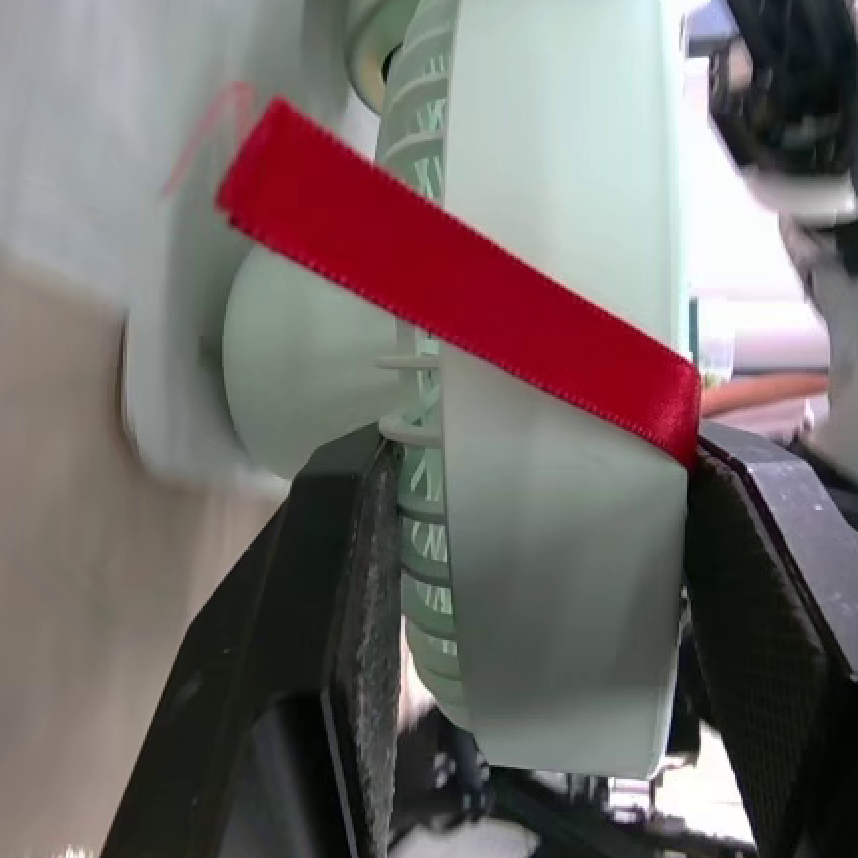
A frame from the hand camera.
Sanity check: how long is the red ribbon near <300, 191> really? 0.050 m.
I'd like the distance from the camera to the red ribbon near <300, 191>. 0.062 m.
